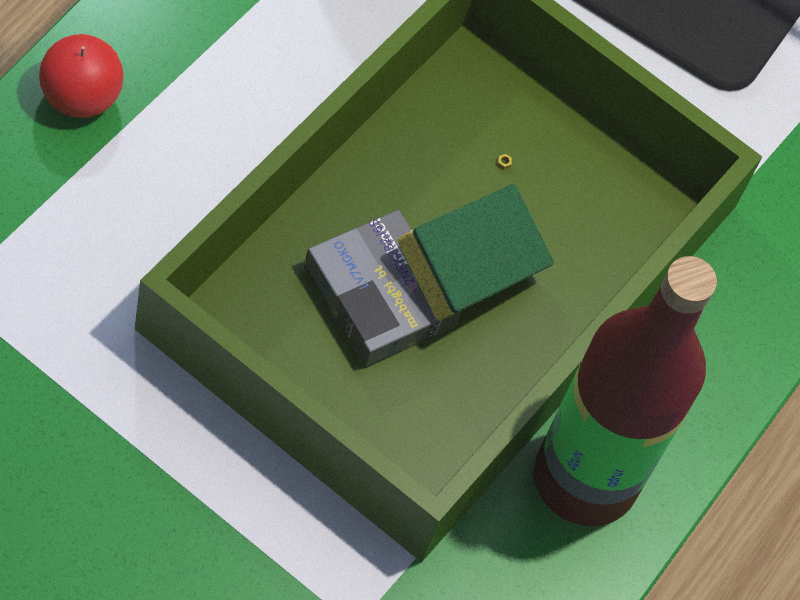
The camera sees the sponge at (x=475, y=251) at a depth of 178 cm.
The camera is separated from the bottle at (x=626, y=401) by 159 cm.
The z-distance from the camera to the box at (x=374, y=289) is 178 cm.
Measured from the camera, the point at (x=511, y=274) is 179 cm away.
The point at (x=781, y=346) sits 185 cm from the camera.
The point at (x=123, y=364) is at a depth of 176 cm.
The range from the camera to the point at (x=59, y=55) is 181 cm.
